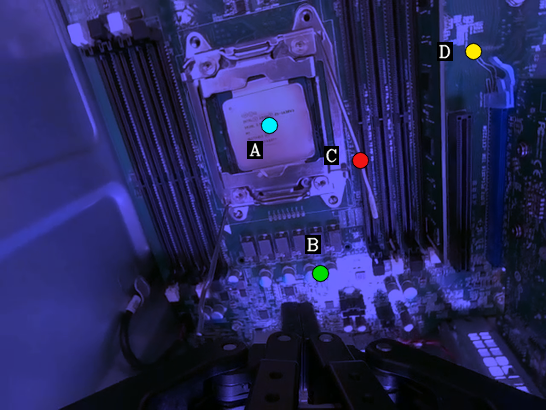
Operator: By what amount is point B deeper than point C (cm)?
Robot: Just about 3 centimetres.
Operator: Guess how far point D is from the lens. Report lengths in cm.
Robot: It's 16 centimetres away.
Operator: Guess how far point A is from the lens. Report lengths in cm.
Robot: Somewhere near 17 centimetres.
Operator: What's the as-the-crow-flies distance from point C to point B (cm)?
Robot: approx 8 centimetres
